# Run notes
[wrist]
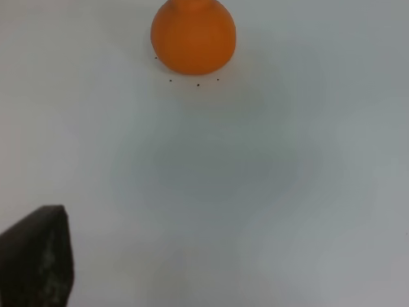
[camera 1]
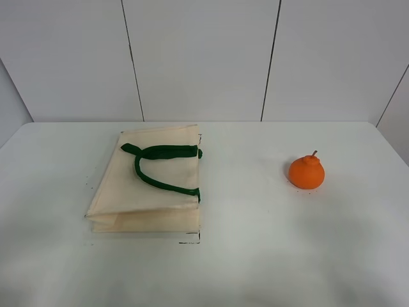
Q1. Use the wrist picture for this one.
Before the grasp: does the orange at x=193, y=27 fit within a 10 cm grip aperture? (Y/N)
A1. Y

